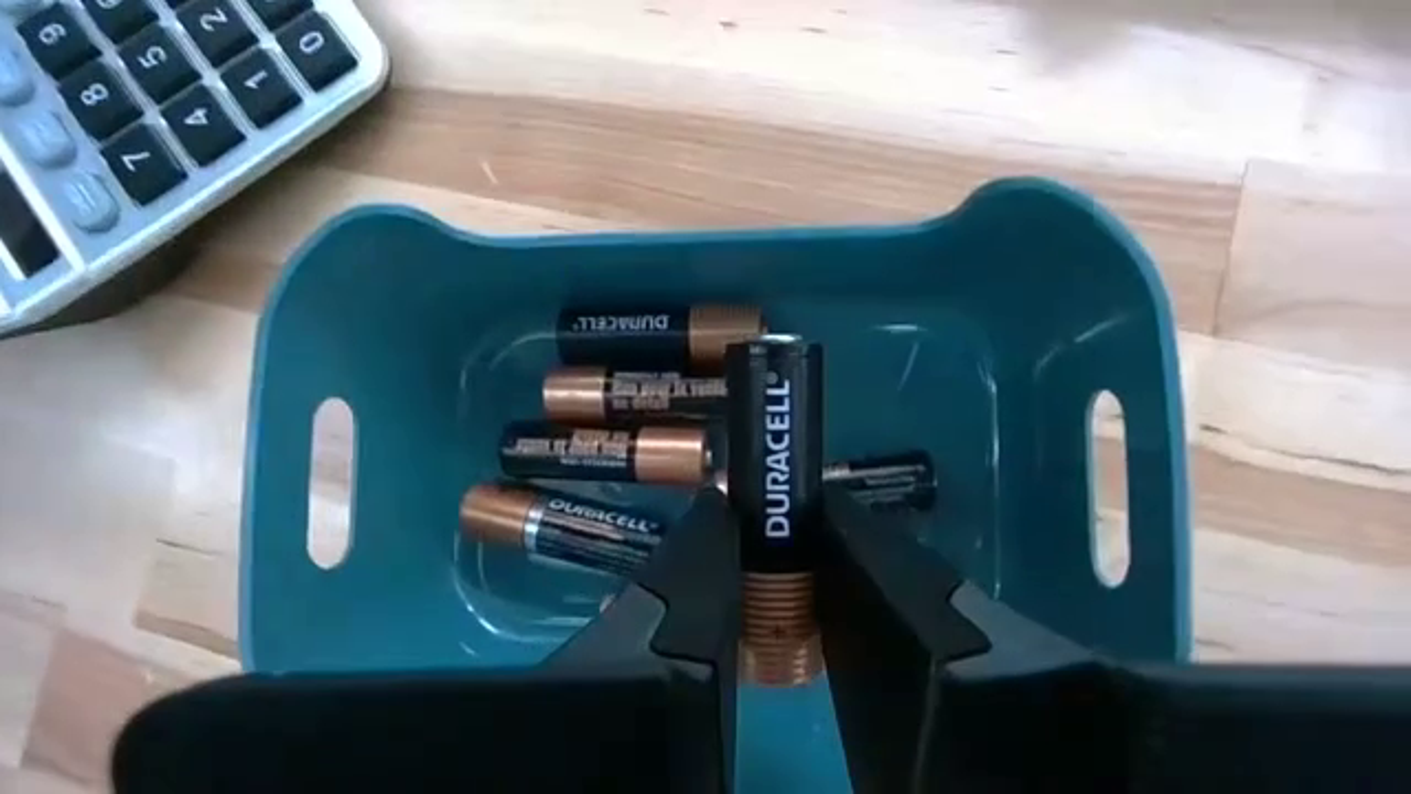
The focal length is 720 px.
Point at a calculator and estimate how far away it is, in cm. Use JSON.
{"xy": [168, 95], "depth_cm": 18.3}
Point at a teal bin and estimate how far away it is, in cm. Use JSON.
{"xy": [986, 312], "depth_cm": 15.7}
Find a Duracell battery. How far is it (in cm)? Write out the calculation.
Location: (658, 455)
Edge pixels: (501, 447), (711, 457)
Apparent span = sqrt((711 - 501)^2 + (457 - 447)^2) = 210 px
True span ≈ 5.0 cm
Depth = focal length * true span / apparent span = 720 * 5.0 / 210 = 17.1 cm
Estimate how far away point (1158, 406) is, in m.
0.111
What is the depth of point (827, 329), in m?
0.171
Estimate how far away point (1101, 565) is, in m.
0.131
